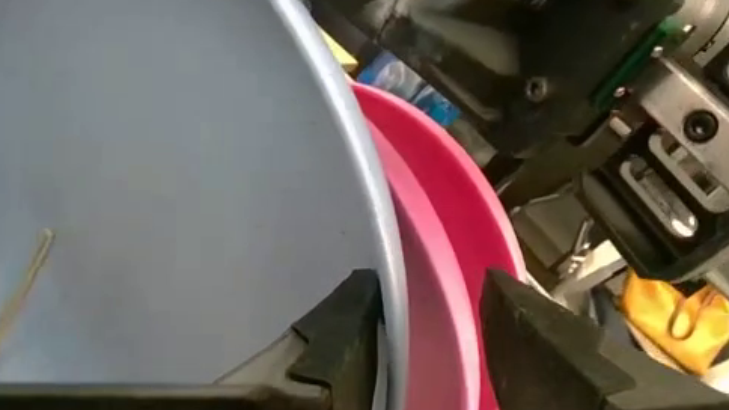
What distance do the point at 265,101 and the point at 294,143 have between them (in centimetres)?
1.2

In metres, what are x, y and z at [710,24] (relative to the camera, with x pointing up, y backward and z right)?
(0.034, -0.091, 0.066)

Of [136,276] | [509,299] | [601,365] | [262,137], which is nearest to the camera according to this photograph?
[601,365]

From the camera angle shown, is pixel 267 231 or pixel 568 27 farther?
pixel 267 231

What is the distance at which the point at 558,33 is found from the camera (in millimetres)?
97

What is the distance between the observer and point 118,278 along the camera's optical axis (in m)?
0.159

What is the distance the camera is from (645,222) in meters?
0.112

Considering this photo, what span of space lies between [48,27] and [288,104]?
83 mm

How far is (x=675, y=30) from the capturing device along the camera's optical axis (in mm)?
93

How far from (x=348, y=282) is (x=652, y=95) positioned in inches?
2.86

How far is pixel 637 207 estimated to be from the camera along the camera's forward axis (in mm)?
112

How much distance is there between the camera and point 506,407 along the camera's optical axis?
8.7 cm

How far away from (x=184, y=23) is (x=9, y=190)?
10.0cm

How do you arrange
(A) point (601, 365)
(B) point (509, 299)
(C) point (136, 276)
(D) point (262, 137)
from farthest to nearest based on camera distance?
(C) point (136, 276)
(D) point (262, 137)
(B) point (509, 299)
(A) point (601, 365)

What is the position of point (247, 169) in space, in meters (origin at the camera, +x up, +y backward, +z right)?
(0.009, -0.125, -0.030)

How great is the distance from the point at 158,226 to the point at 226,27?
66 mm

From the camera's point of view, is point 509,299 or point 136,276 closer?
point 509,299

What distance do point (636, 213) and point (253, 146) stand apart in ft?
0.305

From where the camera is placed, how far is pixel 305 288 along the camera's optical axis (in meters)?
0.126

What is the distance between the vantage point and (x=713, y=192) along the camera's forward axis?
102 mm

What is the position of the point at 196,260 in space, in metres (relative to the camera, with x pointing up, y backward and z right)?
(-0.016, -0.143, -0.049)

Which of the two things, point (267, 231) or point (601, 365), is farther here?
point (267, 231)

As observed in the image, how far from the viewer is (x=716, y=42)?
0.092m
